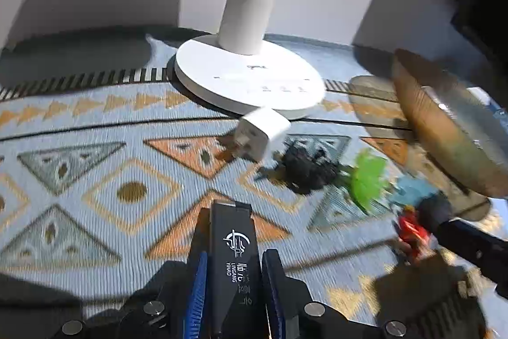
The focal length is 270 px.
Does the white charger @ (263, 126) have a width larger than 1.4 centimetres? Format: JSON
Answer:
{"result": true}
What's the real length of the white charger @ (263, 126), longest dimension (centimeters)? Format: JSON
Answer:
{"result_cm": 4.3}
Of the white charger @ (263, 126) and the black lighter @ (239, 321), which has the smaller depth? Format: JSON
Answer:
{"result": "black lighter"}
